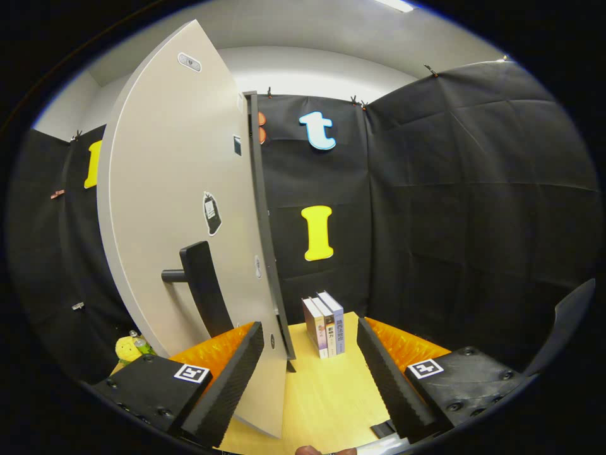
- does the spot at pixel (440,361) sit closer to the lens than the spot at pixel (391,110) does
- Yes
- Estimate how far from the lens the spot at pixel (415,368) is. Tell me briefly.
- The depth is 60 millimeters.
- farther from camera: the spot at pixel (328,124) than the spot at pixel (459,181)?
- Yes
